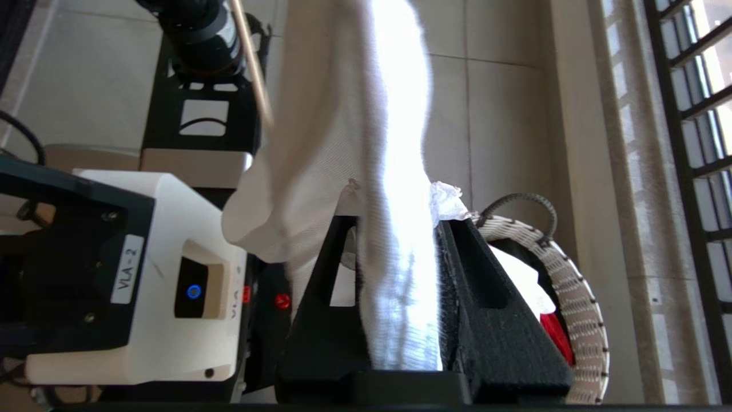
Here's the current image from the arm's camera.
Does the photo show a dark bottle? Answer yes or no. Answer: no
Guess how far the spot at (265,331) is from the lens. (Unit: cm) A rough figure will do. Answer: around 59 cm
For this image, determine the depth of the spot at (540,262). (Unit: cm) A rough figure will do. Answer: around 70 cm
